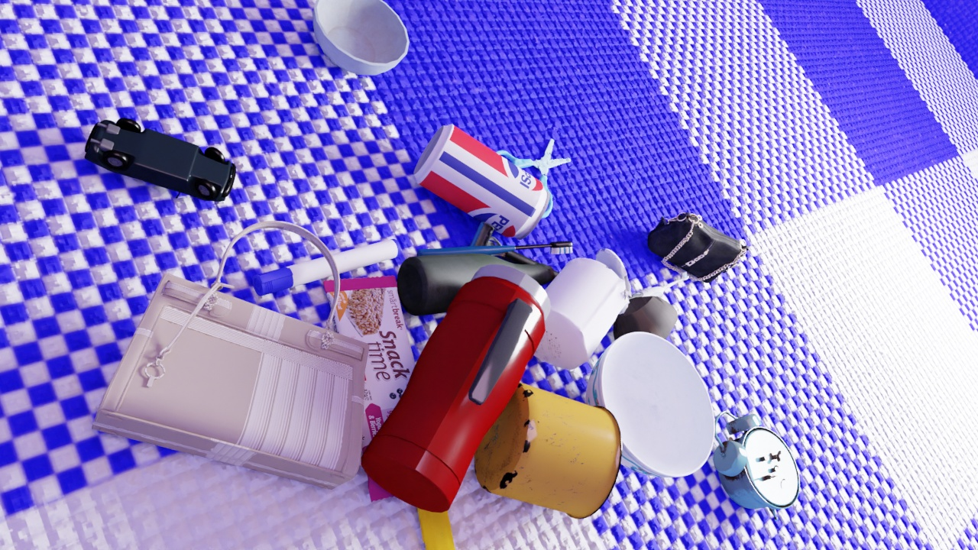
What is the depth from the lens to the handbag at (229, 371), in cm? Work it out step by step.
Opposite edges: (94, 418), (363, 416)
Actual size across the line of sight ≈ 20.9 cm
Size in pixels = sqrt((363 - 94)^2 + (418 - 416)^2) = 269 px
Focal length ≈ 700 px
Depth = focal length * actual size / size in pixels = 700 * 20.9 / 269 = 54.4 cm
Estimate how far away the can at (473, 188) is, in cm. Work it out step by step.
Opposite edges: (425, 147), (542, 218)
Actual size across the line of sight ≈ 14.3 cm
Size in pixels = sqrt((542 - 425)^2 + (218 - 147)^2) = 137 px
Depth = focal length * actual size / size in pixels = 700 * 14.3 / 137 = 73.1 cm
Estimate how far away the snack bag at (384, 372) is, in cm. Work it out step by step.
Opposite edges: (344, 278), (379, 428)
Actual size across the line of sight ≈ 13.2 cm
Size in pixels = sqrt((379 - 344)^2 + (428 - 278)^2) = 154 px
Depth = focal length * actual size / size in pixels = 700 * 13.2 / 154 = 60.0 cm
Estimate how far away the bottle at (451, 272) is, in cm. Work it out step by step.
Opposite edges: (397, 288), (554, 272)
Actual size across the line of sight ≈ 15.6 cm
Size in pixels = sqrt((554 - 397)^2 + (288 - 272)^2) = 158 px
Depth = focal length * actual size / size in pixels = 700 * 15.6 / 158 = 69.1 cm
